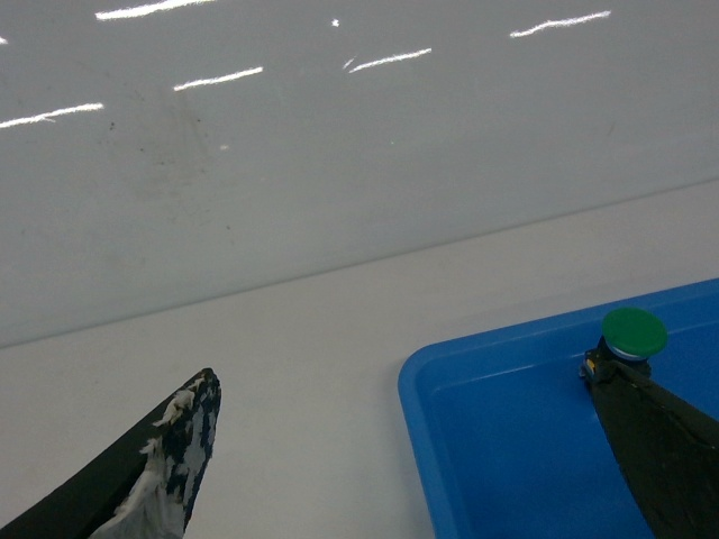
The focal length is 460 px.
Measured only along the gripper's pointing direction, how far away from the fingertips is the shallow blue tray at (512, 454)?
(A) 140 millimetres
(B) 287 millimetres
A
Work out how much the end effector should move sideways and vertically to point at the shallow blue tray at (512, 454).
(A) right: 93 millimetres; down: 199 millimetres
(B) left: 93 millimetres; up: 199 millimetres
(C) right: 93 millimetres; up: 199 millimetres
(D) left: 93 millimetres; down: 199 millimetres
A
